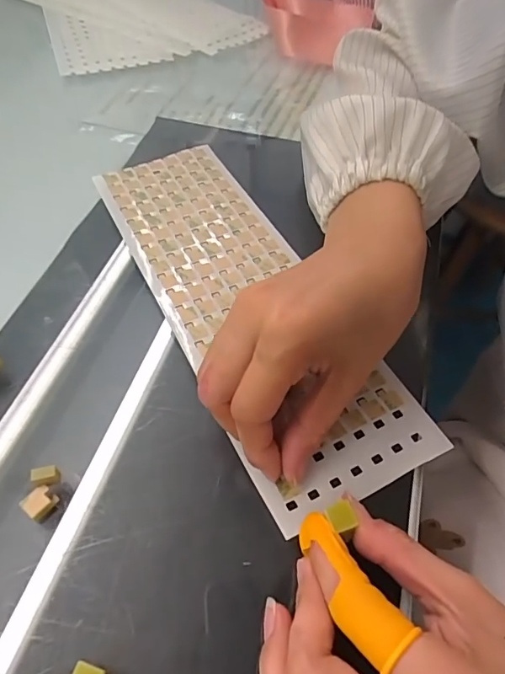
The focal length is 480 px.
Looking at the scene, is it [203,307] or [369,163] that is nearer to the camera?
[369,163]

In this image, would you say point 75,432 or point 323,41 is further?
point 75,432

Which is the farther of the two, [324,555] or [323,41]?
[323,41]

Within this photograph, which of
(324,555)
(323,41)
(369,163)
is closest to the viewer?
(324,555)

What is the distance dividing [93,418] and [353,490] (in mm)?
908

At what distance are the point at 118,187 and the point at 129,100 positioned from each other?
0.134 metres

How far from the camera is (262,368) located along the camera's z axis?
0.189m

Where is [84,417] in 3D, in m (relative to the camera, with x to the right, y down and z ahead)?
(-0.360, 0.172, 1.024)

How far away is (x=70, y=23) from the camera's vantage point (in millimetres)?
503

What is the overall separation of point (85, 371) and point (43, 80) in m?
0.545

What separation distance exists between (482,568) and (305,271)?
0.217 metres

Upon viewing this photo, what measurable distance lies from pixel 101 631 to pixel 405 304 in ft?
0.599

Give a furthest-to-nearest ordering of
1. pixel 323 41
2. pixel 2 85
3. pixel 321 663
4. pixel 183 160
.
pixel 2 85, pixel 323 41, pixel 183 160, pixel 321 663

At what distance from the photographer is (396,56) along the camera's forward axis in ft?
1.049

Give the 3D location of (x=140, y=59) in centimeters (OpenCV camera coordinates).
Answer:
(-10.8, -27.0, 46.5)

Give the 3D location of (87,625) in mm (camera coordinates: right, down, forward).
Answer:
(-65, 112, 186)

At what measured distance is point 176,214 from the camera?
33.6 cm

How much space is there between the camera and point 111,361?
3.408 ft

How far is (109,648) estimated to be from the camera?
186mm

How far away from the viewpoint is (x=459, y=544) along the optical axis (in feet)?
0.991

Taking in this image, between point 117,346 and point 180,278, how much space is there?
0.780m

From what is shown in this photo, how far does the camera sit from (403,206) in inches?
9.41

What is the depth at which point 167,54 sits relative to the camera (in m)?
0.465
